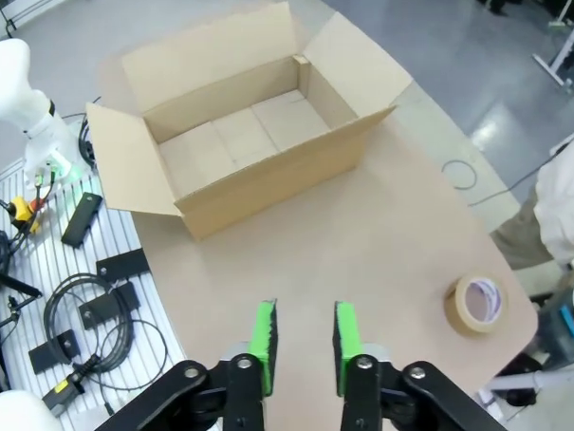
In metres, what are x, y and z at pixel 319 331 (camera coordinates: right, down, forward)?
(0.052, 0.186, 0.529)

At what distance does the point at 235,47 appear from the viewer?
2.005 ft

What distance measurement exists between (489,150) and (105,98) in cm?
202.6

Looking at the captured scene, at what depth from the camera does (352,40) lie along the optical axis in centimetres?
58.4

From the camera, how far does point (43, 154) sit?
2.444 feet

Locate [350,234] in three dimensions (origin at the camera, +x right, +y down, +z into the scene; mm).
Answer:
(113, 34, 605)

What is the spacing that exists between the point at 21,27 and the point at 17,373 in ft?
13.493

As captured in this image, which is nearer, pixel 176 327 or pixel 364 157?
pixel 176 327

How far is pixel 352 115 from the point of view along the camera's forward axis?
61.0cm

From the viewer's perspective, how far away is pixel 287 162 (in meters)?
0.516

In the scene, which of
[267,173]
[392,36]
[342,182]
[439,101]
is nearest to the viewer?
[267,173]

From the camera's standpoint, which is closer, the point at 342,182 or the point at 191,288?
the point at 191,288

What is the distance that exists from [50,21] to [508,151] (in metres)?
4.315

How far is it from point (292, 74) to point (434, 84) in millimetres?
1786

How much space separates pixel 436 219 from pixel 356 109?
0.845 feet

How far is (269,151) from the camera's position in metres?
0.686

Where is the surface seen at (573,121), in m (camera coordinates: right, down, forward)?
(2.383, -0.811, 2.062)

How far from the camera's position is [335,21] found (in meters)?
0.610

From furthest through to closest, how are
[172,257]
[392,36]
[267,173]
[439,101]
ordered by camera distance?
[392,36]
[439,101]
[172,257]
[267,173]

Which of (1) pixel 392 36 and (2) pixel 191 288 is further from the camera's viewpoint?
(1) pixel 392 36

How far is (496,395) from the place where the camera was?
1.152 m

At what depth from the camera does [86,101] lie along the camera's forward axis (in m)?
1.953

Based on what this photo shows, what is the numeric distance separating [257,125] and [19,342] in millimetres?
789
